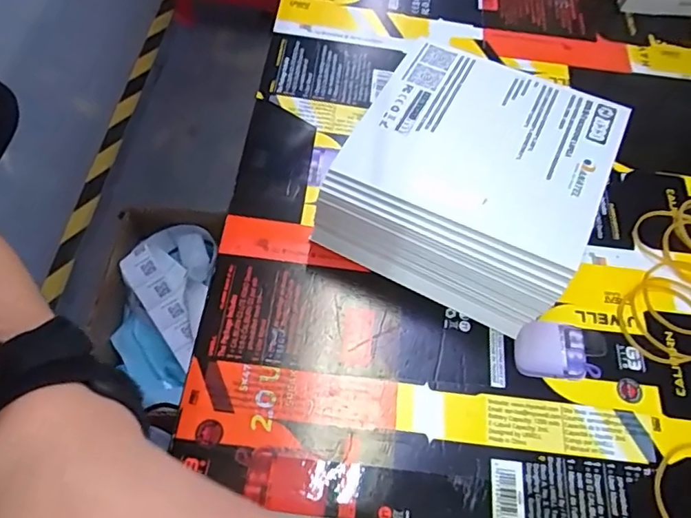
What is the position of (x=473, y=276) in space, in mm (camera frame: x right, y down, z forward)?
(60, 8, 258)

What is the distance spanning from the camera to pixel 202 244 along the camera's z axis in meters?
0.787

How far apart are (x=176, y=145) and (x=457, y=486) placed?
129.7cm

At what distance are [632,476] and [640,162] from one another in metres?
0.192

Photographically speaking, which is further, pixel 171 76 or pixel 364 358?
pixel 171 76

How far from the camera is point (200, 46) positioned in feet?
4.767

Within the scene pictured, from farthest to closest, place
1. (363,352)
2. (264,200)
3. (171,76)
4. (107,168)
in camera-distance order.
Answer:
1. (171,76)
2. (107,168)
3. (264,200)
4. (363,352)

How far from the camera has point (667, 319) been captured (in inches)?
11.48

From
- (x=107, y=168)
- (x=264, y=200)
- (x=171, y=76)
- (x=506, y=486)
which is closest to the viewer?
(x=506, y=486)

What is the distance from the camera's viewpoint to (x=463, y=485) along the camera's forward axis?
0.805 ft

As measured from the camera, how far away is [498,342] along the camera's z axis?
0.918 feet

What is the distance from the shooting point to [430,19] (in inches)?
15.67

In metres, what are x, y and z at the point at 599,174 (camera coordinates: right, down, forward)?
(0.121, -0.040, 0.263)

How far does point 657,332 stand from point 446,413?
12.4cm

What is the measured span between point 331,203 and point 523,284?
0.097 meters

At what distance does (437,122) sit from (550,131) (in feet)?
0.187

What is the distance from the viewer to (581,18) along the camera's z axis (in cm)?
40.7

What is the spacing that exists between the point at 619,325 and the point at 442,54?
175mm

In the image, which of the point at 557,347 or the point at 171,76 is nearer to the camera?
the point at 557,347

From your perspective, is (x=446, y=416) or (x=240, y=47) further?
(x=240, y=47)

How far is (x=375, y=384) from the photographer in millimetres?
265

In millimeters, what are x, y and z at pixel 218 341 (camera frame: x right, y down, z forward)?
(-62, 40, 269)

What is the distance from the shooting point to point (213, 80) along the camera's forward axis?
4.625 ft
